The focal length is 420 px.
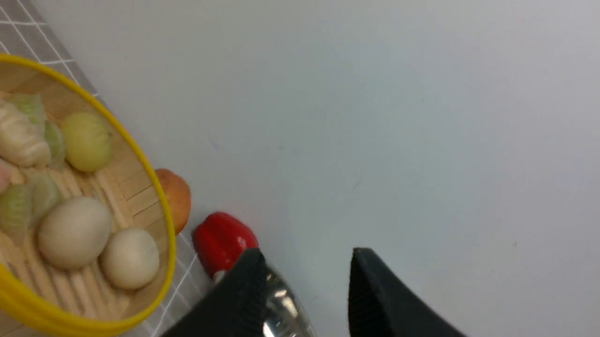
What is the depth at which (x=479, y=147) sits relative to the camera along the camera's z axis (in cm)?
55.4

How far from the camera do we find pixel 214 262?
0.542 m

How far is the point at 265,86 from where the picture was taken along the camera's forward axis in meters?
0.536

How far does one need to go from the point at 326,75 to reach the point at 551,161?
1.027 ft

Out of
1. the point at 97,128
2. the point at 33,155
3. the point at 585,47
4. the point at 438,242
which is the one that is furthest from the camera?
the point at 438,242

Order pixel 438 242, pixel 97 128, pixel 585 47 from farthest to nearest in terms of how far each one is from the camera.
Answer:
pixel 438 242
pixel 585 47
pixel 97 128

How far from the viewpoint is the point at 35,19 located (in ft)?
1.612

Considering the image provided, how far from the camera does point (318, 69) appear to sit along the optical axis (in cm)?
52.8

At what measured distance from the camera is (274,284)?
0.522m

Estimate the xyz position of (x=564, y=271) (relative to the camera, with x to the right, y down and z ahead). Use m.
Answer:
(0.376, 0.140, 0.609)

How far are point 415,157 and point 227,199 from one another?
0.857 ft

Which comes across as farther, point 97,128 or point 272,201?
point 272,201

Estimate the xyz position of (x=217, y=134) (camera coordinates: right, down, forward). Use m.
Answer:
(-0.111, -0.052, 0.557)

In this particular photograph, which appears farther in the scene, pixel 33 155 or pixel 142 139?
pixel 142 139

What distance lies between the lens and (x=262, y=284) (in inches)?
3.92

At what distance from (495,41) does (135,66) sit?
439mm

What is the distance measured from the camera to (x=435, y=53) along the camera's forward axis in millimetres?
516

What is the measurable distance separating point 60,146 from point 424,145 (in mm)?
416

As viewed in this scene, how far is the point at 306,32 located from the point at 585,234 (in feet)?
1.538

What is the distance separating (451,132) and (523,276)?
250 mm

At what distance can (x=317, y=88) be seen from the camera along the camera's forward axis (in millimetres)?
537

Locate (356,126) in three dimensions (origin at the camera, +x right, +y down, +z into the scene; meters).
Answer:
(0.071, -0.062, 0.552)

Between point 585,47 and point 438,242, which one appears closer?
point 585,47
